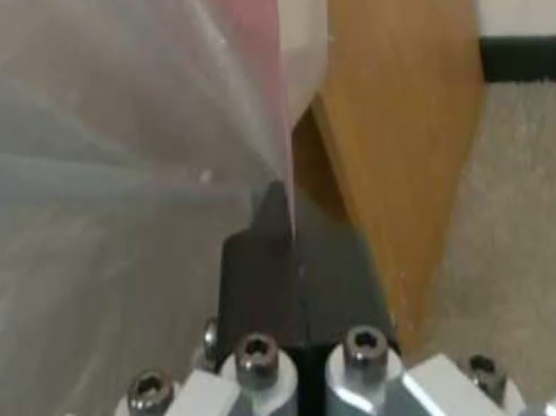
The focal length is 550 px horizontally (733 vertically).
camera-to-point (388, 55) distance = 527mm.
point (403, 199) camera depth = 571mm.
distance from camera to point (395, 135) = 550mm.
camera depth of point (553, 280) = 583mm.
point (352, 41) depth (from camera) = 473mm.
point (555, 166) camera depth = 646mm.
